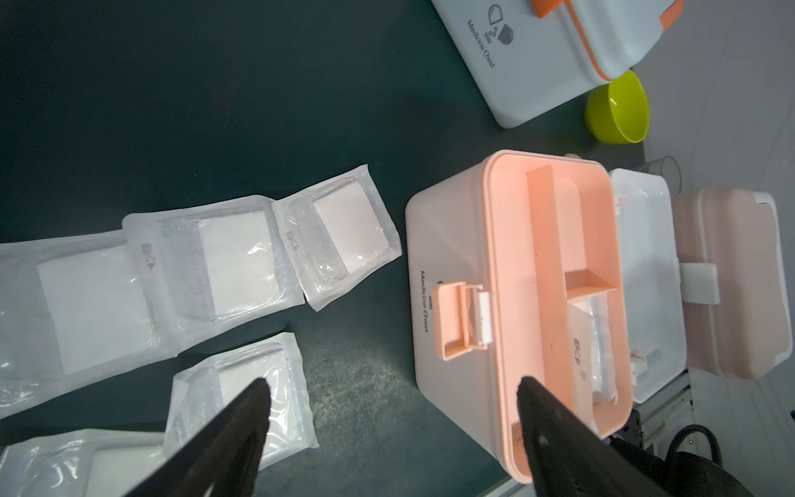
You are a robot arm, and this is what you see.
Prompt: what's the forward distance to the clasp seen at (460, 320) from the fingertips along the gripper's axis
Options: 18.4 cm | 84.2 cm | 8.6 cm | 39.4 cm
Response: 8.6 cm

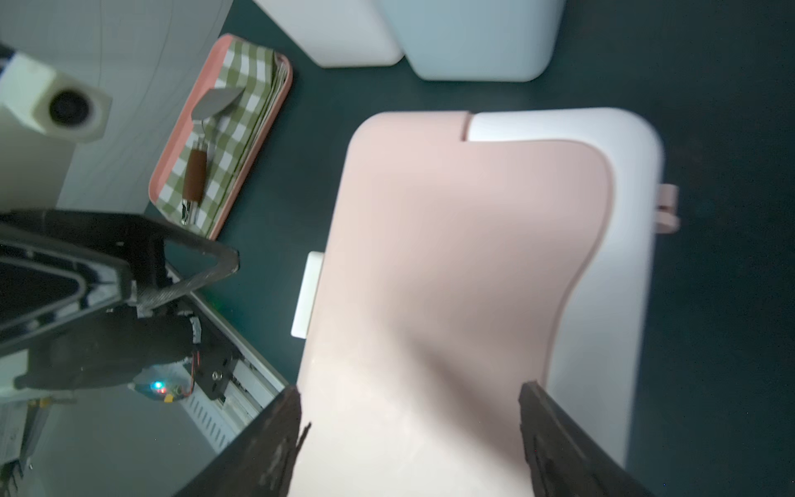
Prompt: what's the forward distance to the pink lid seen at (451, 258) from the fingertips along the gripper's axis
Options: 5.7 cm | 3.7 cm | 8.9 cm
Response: 5.7 cm

